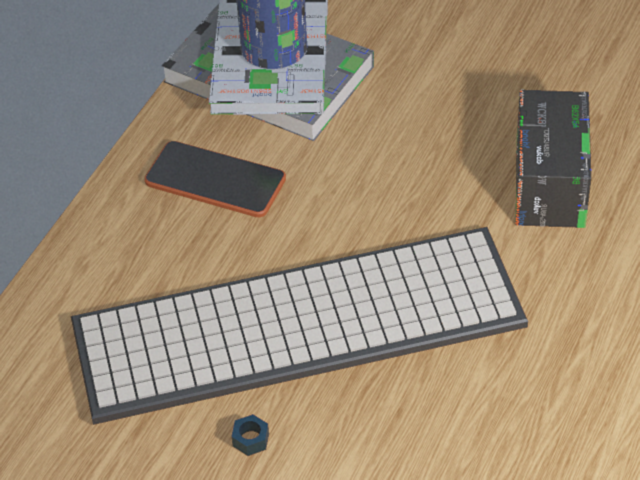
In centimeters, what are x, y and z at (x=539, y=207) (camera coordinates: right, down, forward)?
(22.5, -3.3, 180.6)

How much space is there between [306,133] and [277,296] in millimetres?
240

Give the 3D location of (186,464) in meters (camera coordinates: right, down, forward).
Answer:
(-0.125, 0.209, 1.646)

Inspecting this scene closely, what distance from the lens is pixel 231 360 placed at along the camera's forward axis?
170.8 centimetres

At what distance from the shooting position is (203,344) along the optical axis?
5.638 feet

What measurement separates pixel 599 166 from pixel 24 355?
636 mm

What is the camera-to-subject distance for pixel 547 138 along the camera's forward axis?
1.806m

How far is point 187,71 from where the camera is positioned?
77.33 inches

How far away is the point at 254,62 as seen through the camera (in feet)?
6.336

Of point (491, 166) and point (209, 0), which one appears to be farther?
point (209, 0)

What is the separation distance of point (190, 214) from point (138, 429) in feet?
0.909

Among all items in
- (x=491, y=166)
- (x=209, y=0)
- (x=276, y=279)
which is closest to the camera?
(x=276, y=279)

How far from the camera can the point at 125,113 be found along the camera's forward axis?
9.761 ft

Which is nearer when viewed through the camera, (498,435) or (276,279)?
(498,435)

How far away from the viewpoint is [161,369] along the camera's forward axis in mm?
1700

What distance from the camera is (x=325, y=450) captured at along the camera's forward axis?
165.2 cm

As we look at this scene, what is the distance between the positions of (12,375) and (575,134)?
617 mm

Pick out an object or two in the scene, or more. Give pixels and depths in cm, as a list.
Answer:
- keyboard (294,324): 173.1 cm
- nut (246,427): 166.2 cm
